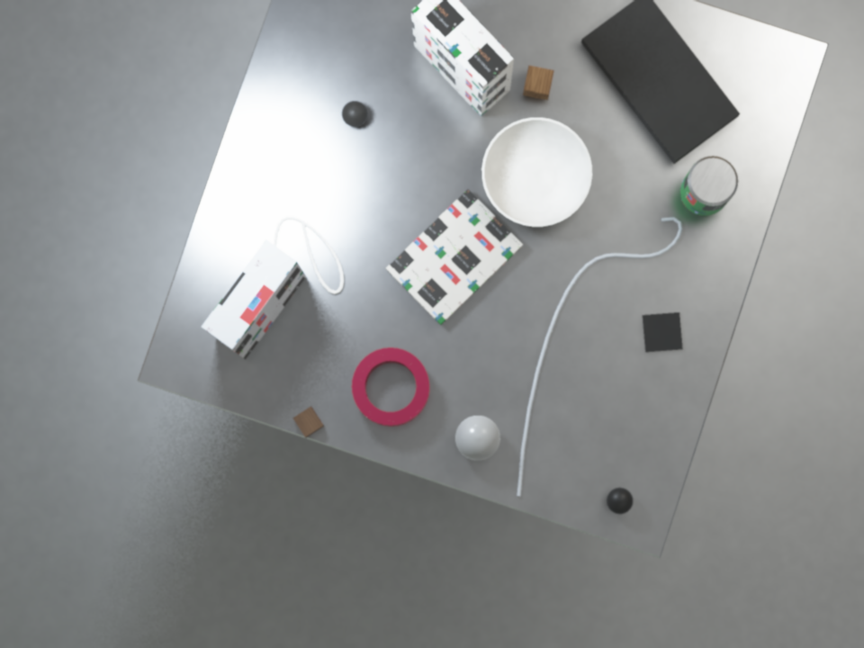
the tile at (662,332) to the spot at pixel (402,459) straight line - 43 centimetres
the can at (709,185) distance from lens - 307 centimetres
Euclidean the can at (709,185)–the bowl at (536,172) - 27 centimetres
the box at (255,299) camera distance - 298 centimetres
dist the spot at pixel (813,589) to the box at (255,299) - 147 centimetres
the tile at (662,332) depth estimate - 316 centimetres
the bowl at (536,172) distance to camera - 318 centimetres
